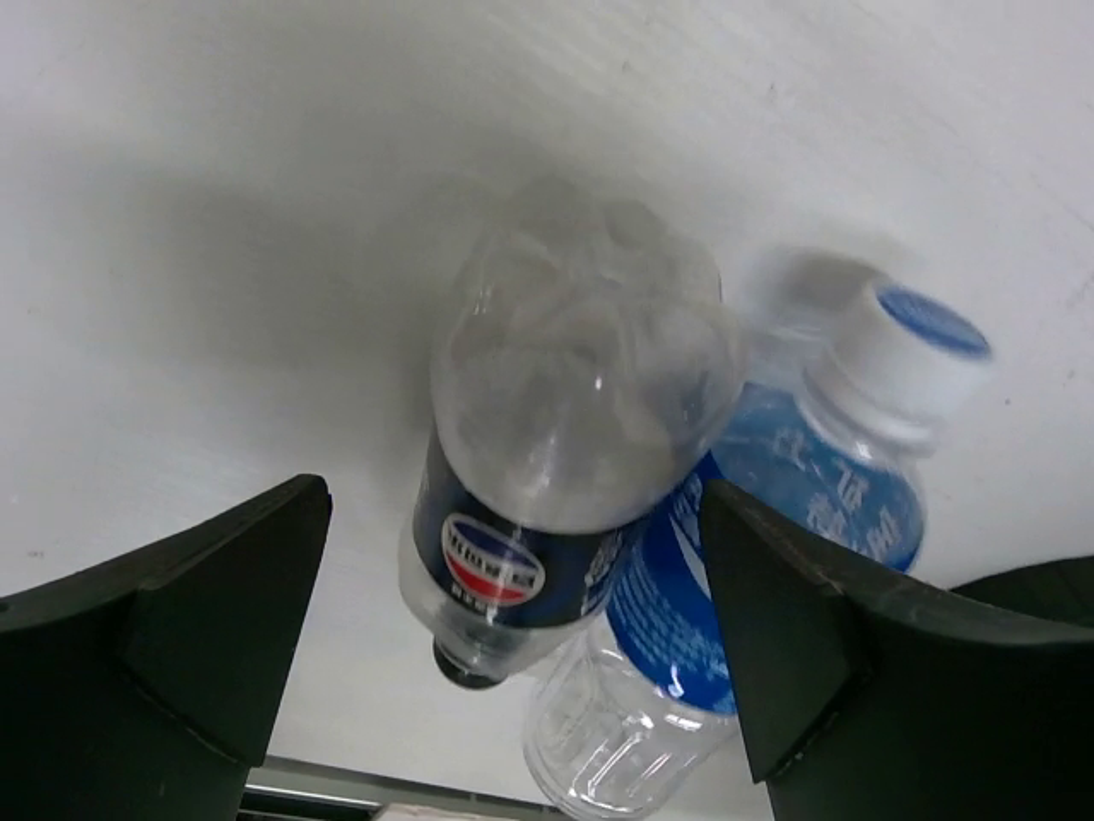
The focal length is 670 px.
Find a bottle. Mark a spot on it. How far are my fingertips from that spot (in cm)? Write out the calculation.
Where the fingertips would meet: pixel (510, 493), depth ~ 14.9 cm
Bottle: pixel (587, 375), depth ~ 13.2 cm
Forward = object depth - fingertip depth = 13.2 - 14.9 = -1.7 cm
Right of the fingertips ~ 1.6 cm
Down from the fingertips ~ -2.5 cm
Distance = sqrt(forward**2 + right**2 + down**2) = sqrt((-1.7)**2 + 1.6**2 + (-2.5)**2) = 3.4 cm
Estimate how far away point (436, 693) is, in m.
0.305
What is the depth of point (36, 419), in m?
0.188
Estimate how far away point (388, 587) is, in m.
0.247
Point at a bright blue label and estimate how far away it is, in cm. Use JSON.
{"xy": [864, 508], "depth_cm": 15.4}
